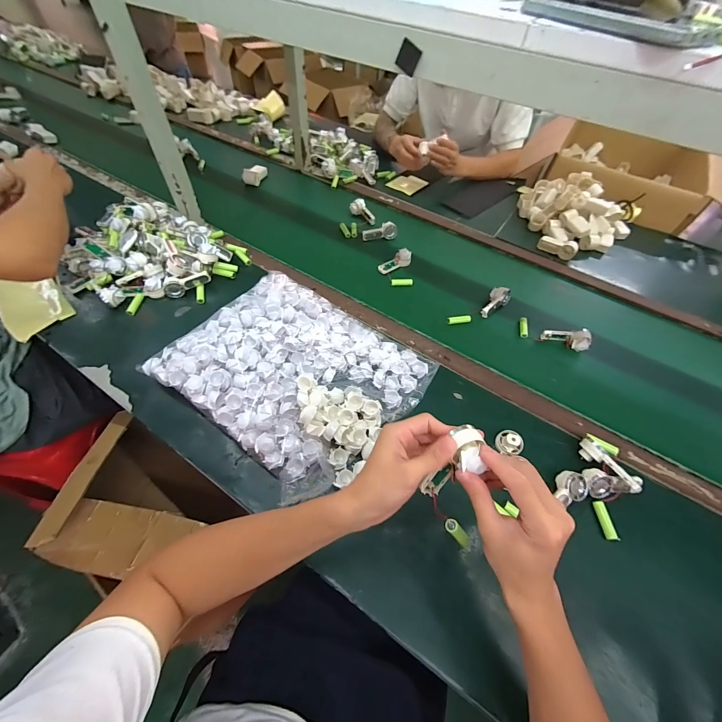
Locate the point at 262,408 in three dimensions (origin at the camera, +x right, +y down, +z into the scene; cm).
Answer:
(-15.4, 7.4, 49.1)

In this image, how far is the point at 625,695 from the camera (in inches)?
14.36

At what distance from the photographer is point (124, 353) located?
60.4 centimetres

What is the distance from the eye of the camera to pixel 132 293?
66.5 centimetres

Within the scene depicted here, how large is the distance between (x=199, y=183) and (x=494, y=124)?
965 millimetres

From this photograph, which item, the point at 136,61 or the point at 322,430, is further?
the point at 136,61

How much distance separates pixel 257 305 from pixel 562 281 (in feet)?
2.532

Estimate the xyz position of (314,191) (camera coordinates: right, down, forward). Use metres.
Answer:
(-0.145, -0.534, 0.995)

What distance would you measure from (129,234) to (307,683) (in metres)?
0.905

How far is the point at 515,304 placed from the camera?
728mm

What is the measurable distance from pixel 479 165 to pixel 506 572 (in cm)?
98.4

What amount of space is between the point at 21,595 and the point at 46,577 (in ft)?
0.206

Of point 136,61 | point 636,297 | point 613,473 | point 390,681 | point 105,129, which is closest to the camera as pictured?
point 390,681

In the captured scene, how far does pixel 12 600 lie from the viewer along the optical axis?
94.3 cm

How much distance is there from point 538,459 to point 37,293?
3.437 feet

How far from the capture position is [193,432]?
0.513 meters

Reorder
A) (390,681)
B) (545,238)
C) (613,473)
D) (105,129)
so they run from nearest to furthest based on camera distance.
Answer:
(390,681) → (613,473) → (545,238) → (105,129)

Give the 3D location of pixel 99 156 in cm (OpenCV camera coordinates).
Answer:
(-93.2, -72.9, 112.4)

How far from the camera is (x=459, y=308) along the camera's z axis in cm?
71.5

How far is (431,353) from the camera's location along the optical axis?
24.88 inches

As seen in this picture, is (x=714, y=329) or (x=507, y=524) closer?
(x=507, y=524)

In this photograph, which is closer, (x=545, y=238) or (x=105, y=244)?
(x=105, y=244)

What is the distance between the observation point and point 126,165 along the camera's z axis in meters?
1.139
